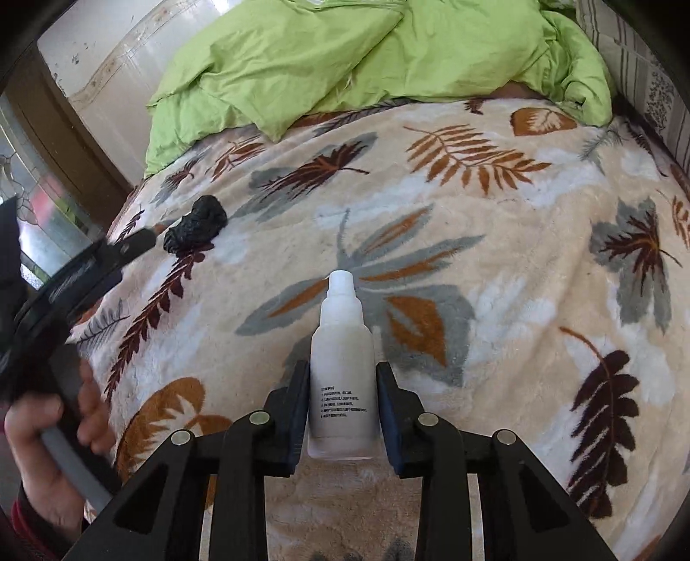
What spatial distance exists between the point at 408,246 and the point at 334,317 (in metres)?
0.088

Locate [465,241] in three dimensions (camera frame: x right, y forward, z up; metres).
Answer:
(0.087, 0.166, 0.039)

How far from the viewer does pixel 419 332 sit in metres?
0.145

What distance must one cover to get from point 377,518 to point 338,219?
0.685ft

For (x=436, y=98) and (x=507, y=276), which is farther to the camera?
(x=436, y=98)

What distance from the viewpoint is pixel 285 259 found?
207mm

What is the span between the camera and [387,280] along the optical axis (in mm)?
170

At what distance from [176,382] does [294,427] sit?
0.497 ft

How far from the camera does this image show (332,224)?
21.3cm

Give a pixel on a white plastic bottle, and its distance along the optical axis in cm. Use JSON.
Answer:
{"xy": [343, 341], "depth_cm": 11.1}

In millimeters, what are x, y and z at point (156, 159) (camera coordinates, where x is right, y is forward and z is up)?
(-469, 485, 354)

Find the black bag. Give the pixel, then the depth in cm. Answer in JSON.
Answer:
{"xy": [196, 225], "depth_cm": 22.8}

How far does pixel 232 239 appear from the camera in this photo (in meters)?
0.242

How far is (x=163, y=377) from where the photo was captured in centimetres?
17.8

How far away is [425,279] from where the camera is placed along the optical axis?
16.2 cm

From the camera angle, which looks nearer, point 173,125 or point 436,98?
point 436,98

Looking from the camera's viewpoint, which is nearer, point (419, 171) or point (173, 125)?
point (419, 171)

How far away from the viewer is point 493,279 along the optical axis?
14.6 centimetres

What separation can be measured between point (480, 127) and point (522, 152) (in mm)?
75

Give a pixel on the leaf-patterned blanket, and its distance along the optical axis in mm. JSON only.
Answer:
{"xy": [518, 268], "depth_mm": 142}
